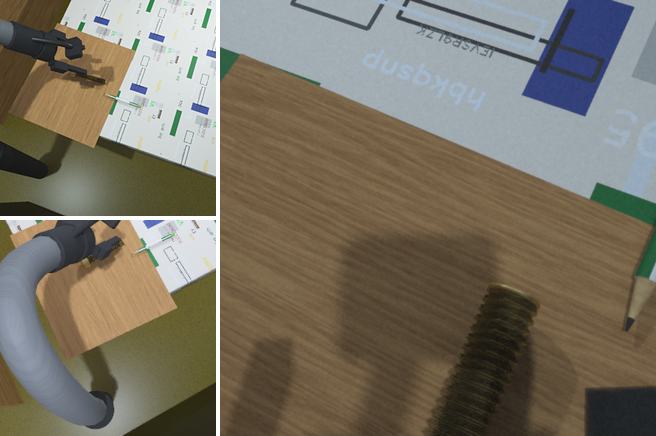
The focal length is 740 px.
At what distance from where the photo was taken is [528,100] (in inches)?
11.76

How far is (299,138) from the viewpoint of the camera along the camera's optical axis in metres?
0.31

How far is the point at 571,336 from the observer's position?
259 millimetres

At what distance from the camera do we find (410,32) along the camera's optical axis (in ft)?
1.05

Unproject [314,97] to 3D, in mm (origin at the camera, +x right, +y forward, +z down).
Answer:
(-52, 314, -50)

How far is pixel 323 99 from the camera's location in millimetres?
313

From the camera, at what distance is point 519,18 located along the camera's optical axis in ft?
1.03

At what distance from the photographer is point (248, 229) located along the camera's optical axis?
11.63 inches

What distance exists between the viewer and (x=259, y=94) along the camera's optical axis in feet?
1.05

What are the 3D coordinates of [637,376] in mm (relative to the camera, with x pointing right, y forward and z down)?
(69, 250, 55)

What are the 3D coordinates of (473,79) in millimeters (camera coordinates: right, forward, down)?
(15, 306, -57)

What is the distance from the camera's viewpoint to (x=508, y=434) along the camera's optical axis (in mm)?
250
